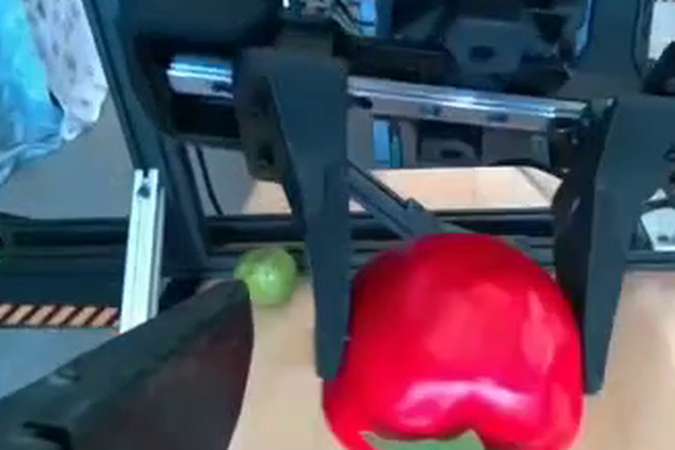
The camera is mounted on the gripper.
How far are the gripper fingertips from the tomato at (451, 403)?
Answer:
3.9 cm from the fingertips.
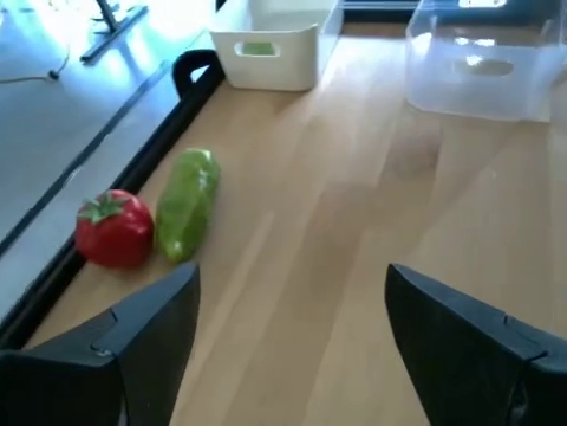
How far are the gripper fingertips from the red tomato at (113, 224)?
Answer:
24.3 cm from the fingertips.
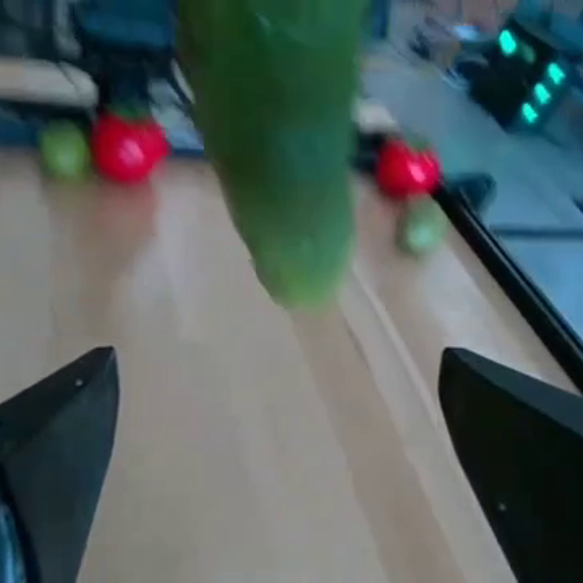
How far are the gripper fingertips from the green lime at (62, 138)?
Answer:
44.3 cm from the fingertips.
